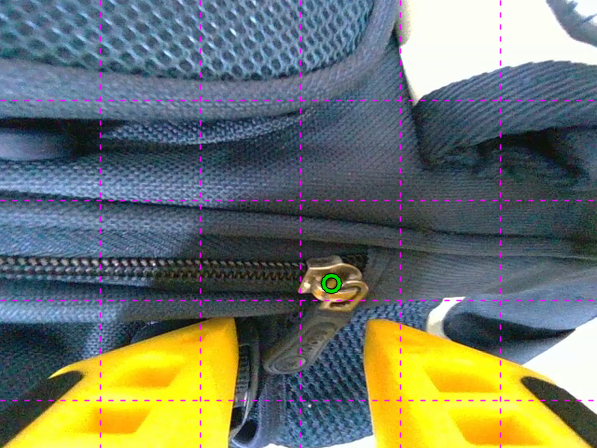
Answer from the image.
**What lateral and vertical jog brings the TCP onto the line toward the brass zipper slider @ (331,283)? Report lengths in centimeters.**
0.8 right and 1.4 up

